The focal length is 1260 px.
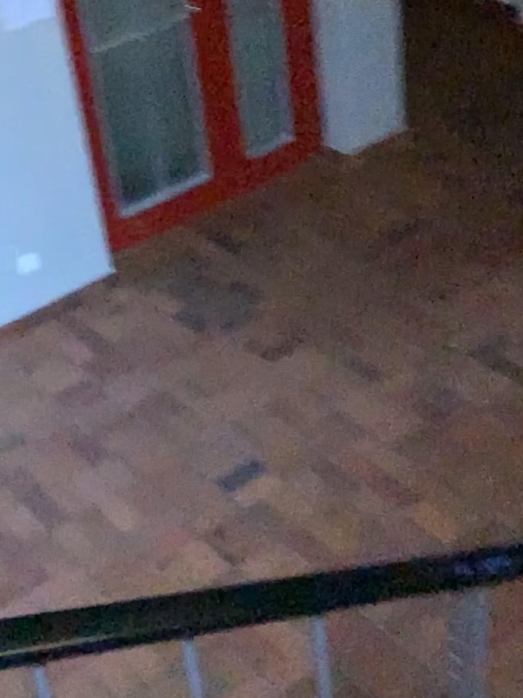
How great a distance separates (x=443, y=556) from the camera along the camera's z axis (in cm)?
446

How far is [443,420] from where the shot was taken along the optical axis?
5058 mm

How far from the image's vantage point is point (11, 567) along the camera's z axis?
4571 mm

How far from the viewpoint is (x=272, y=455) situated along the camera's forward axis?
4970 mm

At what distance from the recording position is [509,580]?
4358 millimetres

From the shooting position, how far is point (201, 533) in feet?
15.3
